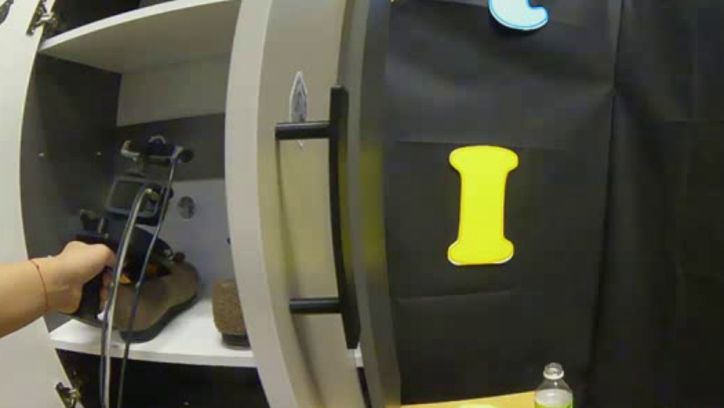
Query: depth from camera for point (581, 323)
(Unit: cm)
Result: About 113.6 centimeters
Query: What's the straight distance from the tall grey-and-white shoe cabinet at (213, 39) over to point (273, 98)? (Unit: cm)
Result: About 50.0 centimeters
Query: what is distance of the tall grey-and-white shoe cabinet at (213, 39) to the camera
(Unit: cm)
Result: About 61.8 centimeters
Query: Quick sanity check: point (603, 174) more than 240 centimeters out from the camera? Write 1 for yes and 0 for no.
Result: 0
Query: Give the depth of point (204, 32) relative to the camera. (Unit: cm)
Result: About 57.9 centimeters
Query: Range to point (283, 121)? (Unit: cm)
Result: About 23.7 centimeters
Query: Which has the lower depth value, point (273, 98) or point (661, 394)?
Result: Point (273, 98)
Query: Depth of point (595, 346) from the viewer? (Unit: cm)
Result: About 114.2 centimeters
